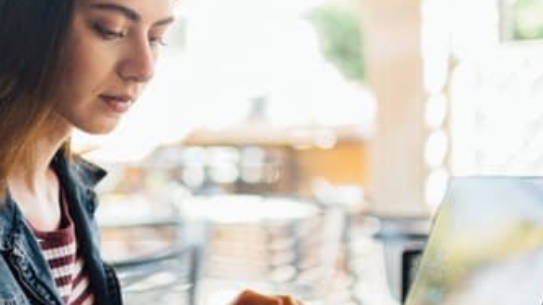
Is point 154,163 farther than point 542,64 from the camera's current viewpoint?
Yes

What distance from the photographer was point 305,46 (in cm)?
1508

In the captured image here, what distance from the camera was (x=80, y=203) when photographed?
1626 mm

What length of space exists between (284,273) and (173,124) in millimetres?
3127

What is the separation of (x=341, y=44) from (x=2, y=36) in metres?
16.7

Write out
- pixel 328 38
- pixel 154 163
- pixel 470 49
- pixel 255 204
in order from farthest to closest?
pixel 328 38 > pixel 154 163 > pixel 255 204 > pixel 470 49

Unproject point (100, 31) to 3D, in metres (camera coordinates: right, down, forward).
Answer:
(-0.21, -0.15, 1.34)

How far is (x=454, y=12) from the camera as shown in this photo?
4.72 m

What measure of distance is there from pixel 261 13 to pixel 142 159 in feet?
18.2

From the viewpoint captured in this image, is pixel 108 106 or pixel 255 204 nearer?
pixel 108 106

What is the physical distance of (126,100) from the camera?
1.38m

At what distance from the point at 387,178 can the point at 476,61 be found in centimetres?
66

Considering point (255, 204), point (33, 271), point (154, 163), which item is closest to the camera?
point (33, 271)

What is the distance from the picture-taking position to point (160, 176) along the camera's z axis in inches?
340

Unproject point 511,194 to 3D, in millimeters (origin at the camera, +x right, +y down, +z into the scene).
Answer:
(310, 55, 1450)

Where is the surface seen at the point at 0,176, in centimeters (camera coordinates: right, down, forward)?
(-31, 3, 128)

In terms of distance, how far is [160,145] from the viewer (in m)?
8.77

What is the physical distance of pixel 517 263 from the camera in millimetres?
1383

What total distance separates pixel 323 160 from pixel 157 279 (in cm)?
760

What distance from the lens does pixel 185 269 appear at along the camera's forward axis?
7.73 ft

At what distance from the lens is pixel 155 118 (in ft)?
26.1

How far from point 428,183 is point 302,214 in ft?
2.83

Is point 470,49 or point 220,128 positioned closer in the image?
point 470,49
